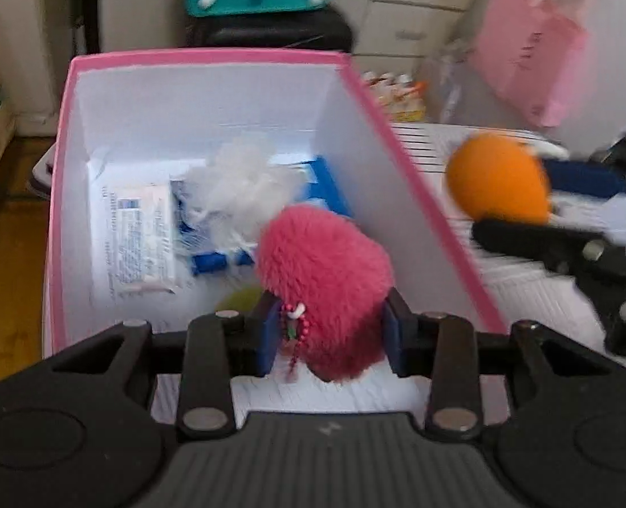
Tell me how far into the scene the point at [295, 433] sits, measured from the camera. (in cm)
6.1 centimeters
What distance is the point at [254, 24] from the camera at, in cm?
73.9 centimeters
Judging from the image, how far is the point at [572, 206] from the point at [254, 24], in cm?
65.5 centimeters
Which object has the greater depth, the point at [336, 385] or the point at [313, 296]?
The point at [336, 385]
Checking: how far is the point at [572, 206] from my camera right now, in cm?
45.6 centimeters
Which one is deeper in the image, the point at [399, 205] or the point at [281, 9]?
The point at [281, 9]
